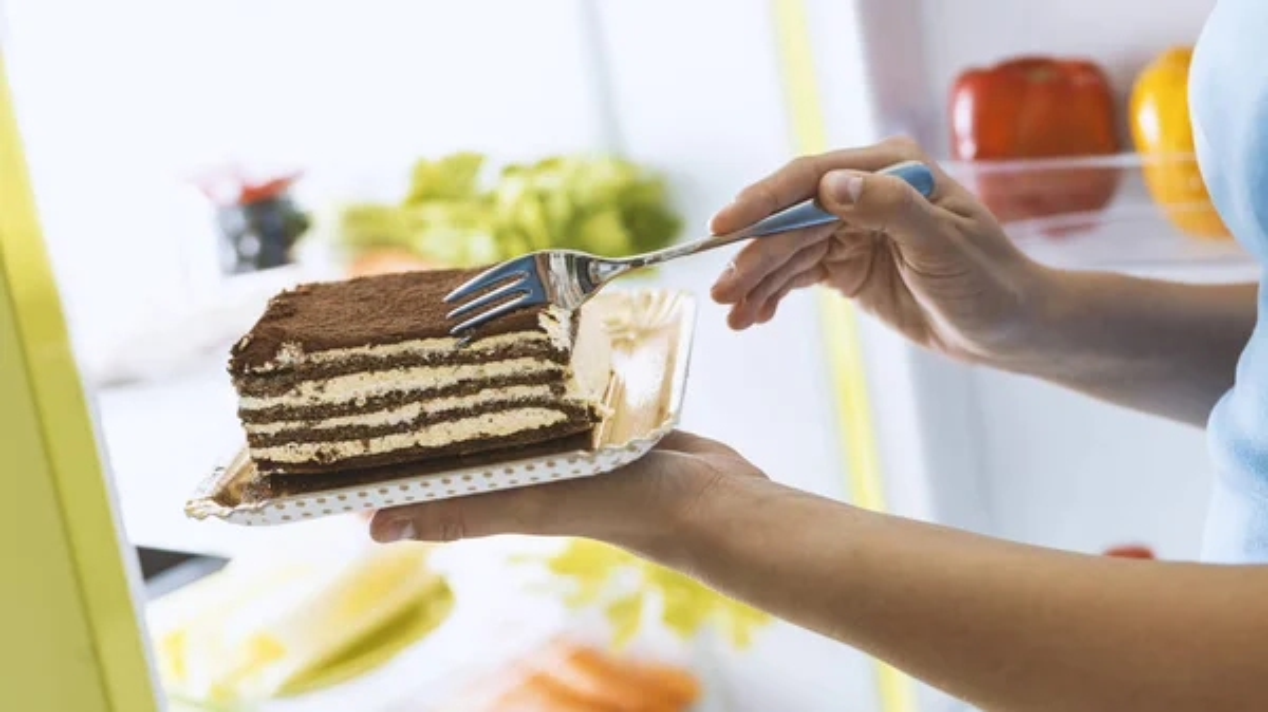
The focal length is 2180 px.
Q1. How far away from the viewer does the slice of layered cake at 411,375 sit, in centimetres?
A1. 74.9

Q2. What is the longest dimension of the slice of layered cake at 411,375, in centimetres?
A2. 12.9

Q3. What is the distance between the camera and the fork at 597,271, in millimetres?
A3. 762

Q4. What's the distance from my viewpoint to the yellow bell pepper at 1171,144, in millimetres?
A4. 1022

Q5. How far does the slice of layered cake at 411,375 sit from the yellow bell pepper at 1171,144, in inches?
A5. 17.3

